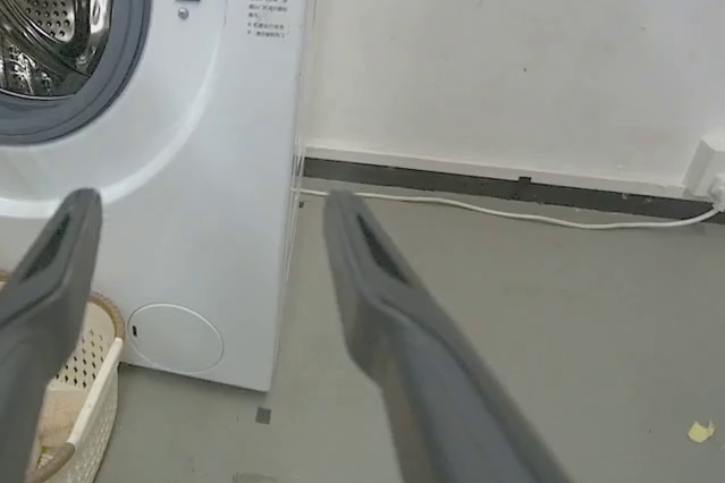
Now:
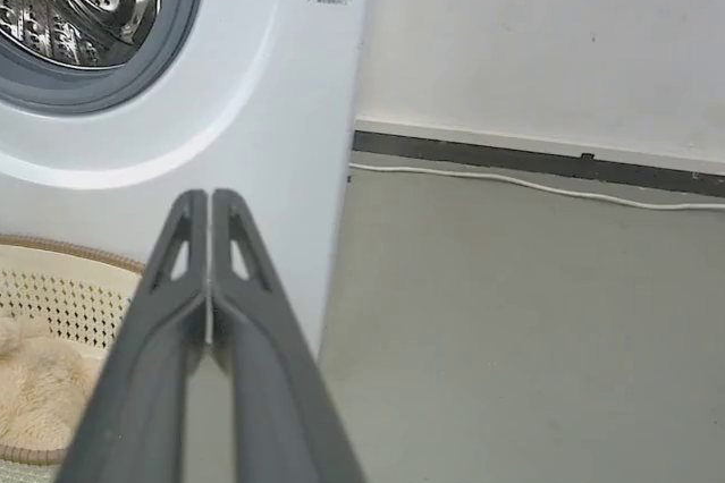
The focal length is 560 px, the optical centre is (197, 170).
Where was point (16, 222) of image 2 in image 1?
out of view
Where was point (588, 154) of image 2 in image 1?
[525, 178]
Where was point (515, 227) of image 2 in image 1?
[460, 249]
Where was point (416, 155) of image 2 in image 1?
[366, 181]
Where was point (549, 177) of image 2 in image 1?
[491, 200]
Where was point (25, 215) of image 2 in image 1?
out of view
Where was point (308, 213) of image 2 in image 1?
[255, 237]
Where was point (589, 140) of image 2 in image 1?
[525, 164]
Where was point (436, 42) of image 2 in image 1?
[380, 73]
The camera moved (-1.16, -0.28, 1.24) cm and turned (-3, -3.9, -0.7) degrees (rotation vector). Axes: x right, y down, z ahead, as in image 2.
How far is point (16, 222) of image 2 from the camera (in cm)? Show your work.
Match in image 1: out of view, so can't triangulate
Depth by eye ≈ 65.8 cm
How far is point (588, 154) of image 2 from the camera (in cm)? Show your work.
Match in image 1: (525, 178)
Lens distortion: small
With the camera's turn undone = (525, 178) rotated by (3, 3.9, 0.7) degrees = (579, 153)
Disparity in x = 579 - 588 = -9 px, too small to triangulate
Depth by eye ≈ 94.2 cm
